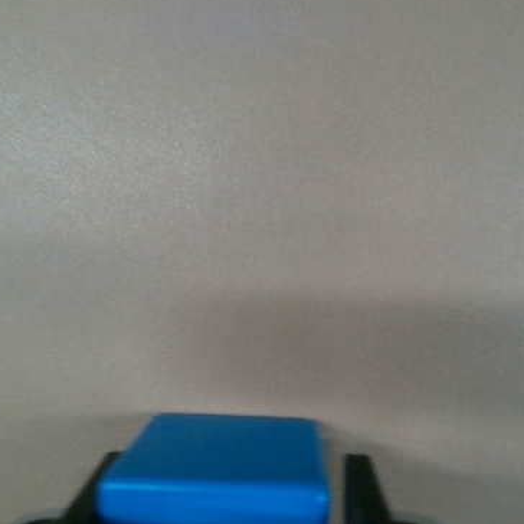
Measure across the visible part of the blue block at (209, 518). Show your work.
Actual size ≈ 4.9 cm
Edges: (101, 518), (326, 518)
Size in the image = 326 − 101 = 225 px
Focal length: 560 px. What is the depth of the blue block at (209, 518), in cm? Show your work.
Depth = focal length × actual size / size in the image = 560 × 4.9 / 225 = 12.2 cm
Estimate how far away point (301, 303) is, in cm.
16.3
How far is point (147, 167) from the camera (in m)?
0.161
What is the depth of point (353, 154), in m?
0.160
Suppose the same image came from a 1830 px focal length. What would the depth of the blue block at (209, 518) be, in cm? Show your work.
Depth = focal length × actual size / size in the image = 1830 × 4.9 / 225 = 39.9 cm
